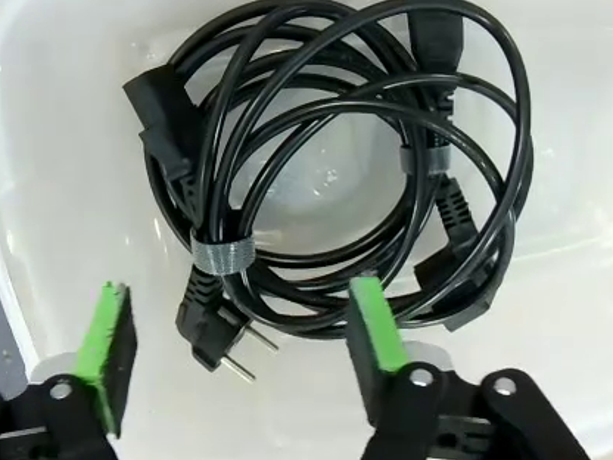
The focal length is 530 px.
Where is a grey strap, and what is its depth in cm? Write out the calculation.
Location: (215, 258)
Opposite edges: (192, 255), (255, 255)
Apparent span = 255 - 192 = 63 px
Real span ≈ 2.4 cm
Distance from the camera = focal length × real span / apparent span = 530 × 2.4 / 63 = 20.2 cm
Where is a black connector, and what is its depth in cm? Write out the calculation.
Location: (173, 136)
Opposite edges: (147, 71), (191, 172)
Apparent span = √((191 - 147)² + (172 - 71)²) = 110 px
Real span ≈ 4.1 cm
Distance from the camera = focal length × real span / apparent span = 530 × 4.1 / 110 = 19.8 cm
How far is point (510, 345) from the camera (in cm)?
23.6
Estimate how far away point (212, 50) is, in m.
0.206
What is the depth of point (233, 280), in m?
0.198
